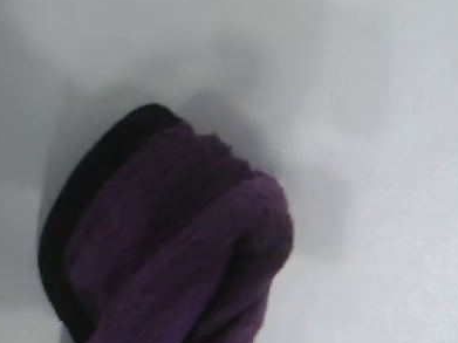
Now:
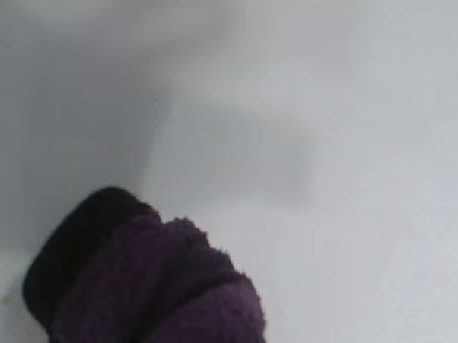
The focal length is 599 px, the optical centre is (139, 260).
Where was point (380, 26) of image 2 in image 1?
out of view
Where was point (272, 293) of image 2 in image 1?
hidden
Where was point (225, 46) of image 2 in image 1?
out of view
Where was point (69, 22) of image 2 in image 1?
out of view
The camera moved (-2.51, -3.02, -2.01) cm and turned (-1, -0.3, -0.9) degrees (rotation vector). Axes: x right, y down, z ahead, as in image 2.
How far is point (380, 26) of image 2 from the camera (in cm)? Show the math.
In image 1: out of view, so can't triangulate
Depth ≈ 16.4 cm
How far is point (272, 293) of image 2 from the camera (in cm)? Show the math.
In image 1: hidden, so can't triangulate
Depth ≈ 18.9 cm
